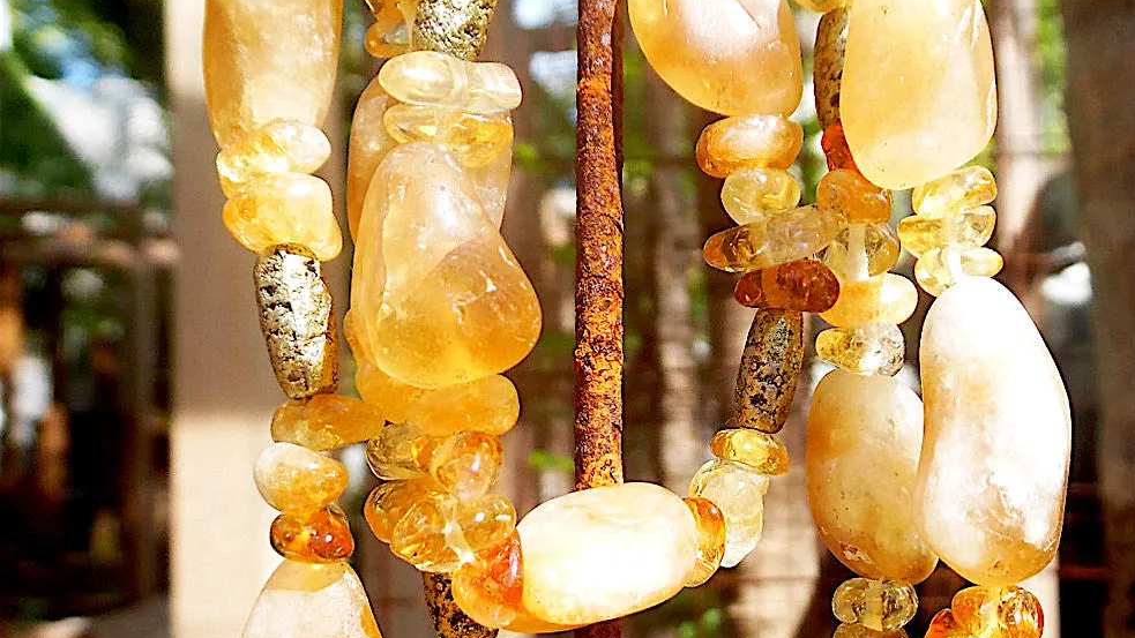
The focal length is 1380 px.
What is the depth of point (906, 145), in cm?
13.5
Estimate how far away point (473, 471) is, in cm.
13.1
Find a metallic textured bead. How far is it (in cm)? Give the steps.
Pixel: (297, 321)
Edges: (279, 245), (312, 395)
Size in pixels = √((312 − 279)² + (395 − 245)²) = 154 px
Actual size ≈ 1.5 cm
Depth = focal length × actual size / size in pixels = 1380 × 1.5 / 154 = 13.4 cm
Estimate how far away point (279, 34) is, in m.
0.137
